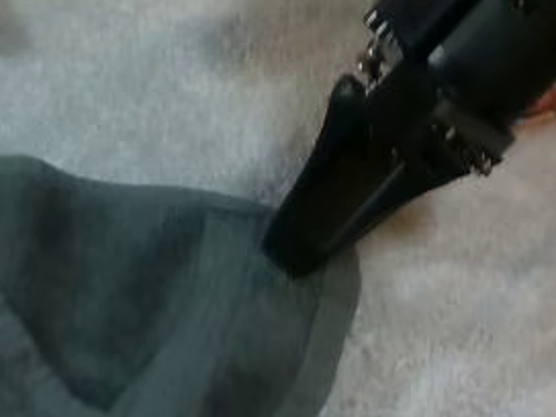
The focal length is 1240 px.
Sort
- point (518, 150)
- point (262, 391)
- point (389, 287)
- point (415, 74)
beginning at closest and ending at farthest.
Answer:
point (415, 74) < point (262, 391) < point (389, 287) < point (518, 150)

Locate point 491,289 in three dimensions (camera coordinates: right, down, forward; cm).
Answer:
(9.2, 3.5, 54.6)

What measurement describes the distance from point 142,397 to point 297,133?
0.579ft

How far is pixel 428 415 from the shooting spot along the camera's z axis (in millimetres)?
493

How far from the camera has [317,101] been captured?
0.591 m

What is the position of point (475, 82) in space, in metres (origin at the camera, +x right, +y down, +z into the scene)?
(0.062, -0.039, 0.407)

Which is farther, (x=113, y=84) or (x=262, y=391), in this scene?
(x=113, y=84)

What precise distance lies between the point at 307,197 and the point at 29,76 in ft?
0.522

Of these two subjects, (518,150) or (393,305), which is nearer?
(393,305)

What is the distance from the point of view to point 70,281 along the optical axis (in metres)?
0.466

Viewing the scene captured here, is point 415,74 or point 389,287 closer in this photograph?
point 415,74

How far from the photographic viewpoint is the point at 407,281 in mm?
535

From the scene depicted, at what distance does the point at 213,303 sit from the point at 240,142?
109 millimetres

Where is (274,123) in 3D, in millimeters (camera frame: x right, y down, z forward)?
(-2, -38, 572)

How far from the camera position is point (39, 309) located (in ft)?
1.495

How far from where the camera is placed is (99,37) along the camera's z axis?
57.5 cm

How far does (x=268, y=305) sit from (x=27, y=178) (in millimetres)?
108

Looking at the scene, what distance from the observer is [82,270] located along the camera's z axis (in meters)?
0.470

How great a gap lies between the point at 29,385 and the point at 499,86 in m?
0.188

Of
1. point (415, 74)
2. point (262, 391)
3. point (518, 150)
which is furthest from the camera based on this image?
point (518, 150)

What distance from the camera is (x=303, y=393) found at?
47.8cm

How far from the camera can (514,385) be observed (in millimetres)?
516

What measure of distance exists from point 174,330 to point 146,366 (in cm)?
1.9
